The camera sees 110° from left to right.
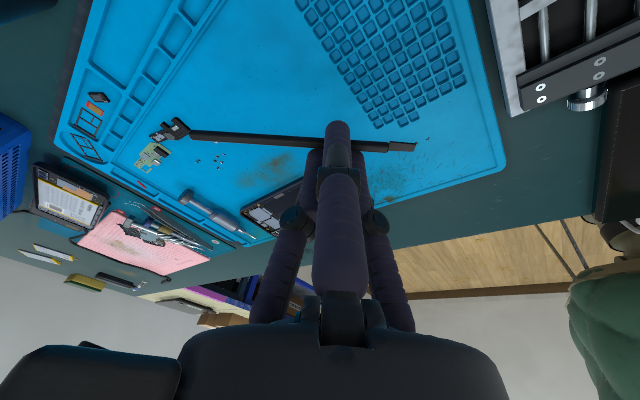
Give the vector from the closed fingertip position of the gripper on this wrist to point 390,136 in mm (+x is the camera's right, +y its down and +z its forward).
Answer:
(46, -27, 46)

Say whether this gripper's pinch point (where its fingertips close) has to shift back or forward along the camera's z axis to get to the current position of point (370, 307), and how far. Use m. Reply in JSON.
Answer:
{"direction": "back", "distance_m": 0.084}

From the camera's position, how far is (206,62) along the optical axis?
15.2 cm

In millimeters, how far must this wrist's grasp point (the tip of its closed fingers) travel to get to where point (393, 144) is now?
35

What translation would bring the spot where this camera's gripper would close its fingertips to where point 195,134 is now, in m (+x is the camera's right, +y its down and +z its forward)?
(-0.083, -0.017, 0.006)

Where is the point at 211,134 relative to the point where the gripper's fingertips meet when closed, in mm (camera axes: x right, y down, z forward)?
(-73, -16, 5)

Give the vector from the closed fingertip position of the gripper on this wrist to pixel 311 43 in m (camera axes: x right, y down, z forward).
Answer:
(-0.014, -0.071, 0.006)

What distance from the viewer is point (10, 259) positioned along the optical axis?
2.536 ft

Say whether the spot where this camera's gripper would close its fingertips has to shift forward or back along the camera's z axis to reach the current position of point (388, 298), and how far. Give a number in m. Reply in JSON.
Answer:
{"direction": "back", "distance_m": 0.042}

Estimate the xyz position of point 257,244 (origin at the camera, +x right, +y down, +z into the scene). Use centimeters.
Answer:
(-10.3, 7.3, 37.4)

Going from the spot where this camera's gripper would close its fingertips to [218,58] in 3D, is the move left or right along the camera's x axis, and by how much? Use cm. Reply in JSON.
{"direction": "left", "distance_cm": 7.6}

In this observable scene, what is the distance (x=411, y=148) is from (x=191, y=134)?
5.13 inches

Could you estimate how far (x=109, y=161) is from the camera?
9.72 inches

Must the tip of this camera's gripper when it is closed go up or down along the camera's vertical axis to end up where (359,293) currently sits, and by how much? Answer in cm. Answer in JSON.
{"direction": "down", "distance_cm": 4.3}

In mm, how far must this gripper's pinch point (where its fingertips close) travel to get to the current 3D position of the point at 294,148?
80

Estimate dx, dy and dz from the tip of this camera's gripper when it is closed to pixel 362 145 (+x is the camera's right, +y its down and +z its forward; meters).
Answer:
(0.015, -0.009, 0.001)

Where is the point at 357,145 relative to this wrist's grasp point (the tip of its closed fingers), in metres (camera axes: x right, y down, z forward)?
(0.013, -0.009, 0.001)

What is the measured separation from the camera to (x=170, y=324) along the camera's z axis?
1.064 metres
